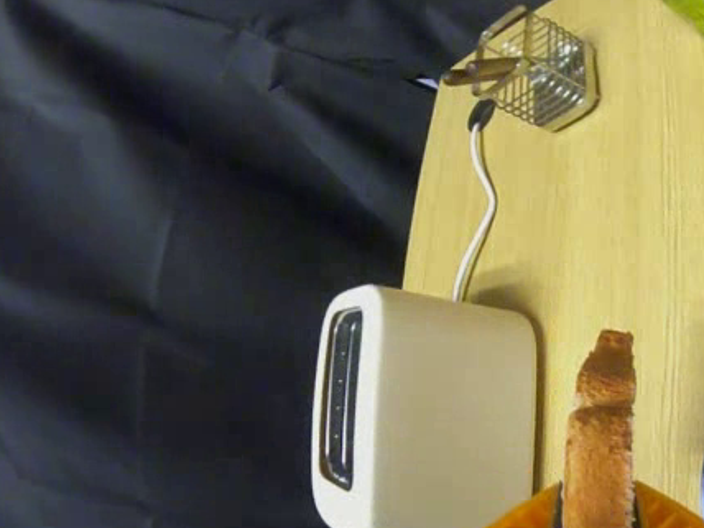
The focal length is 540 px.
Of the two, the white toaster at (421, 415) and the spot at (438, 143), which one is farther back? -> I'd go with the spot at (438, 143).
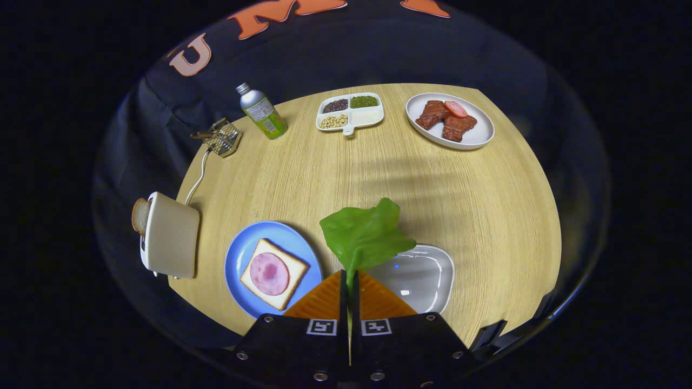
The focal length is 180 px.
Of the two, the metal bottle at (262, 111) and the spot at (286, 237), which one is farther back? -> I'd go with the metal bottle at (262, 111).
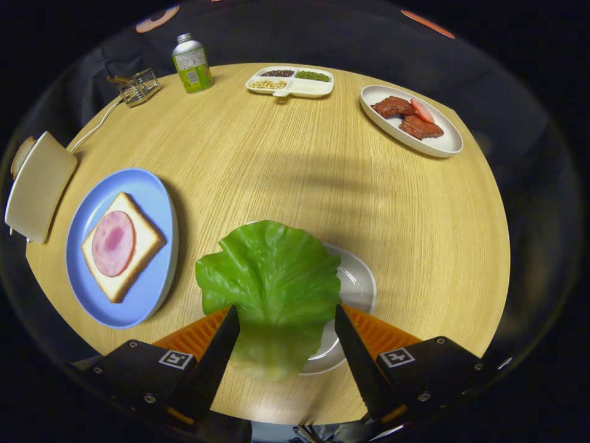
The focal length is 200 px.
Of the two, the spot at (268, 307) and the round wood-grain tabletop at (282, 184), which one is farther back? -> I'd go with the round wood-grain tabletop at (282, 184).
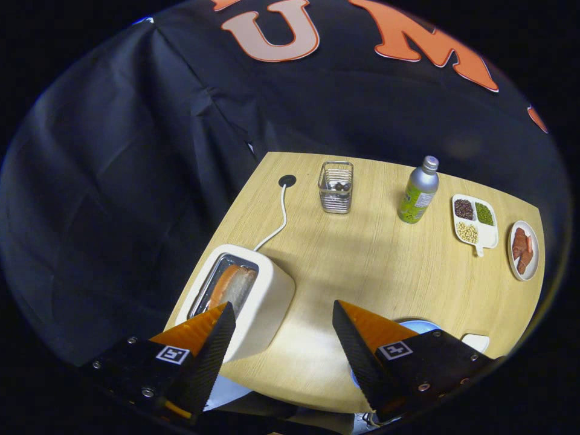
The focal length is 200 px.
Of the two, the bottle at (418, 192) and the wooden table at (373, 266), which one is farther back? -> I'd go with the wooden table.
